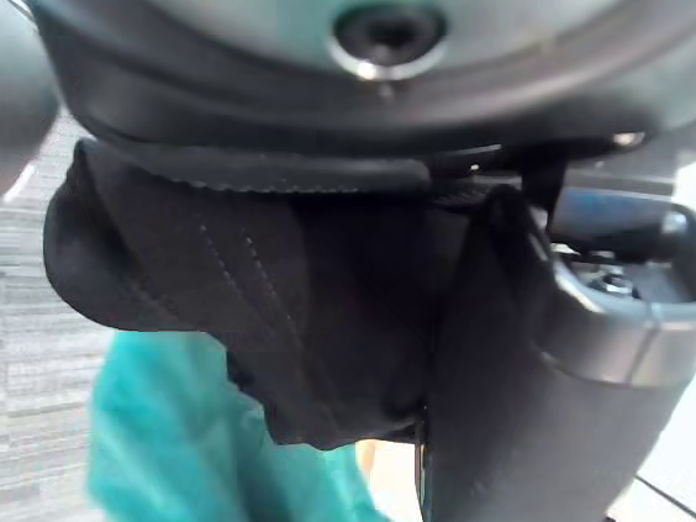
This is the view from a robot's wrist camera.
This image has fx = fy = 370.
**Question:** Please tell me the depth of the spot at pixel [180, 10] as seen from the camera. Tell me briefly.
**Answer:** About 1.6 inches from the camera.

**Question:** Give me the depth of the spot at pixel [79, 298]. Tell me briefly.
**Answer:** Approximately 3.5 inches.

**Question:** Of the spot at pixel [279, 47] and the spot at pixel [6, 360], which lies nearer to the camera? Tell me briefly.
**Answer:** The spot at pixel [279, 47] is closer to the camera.

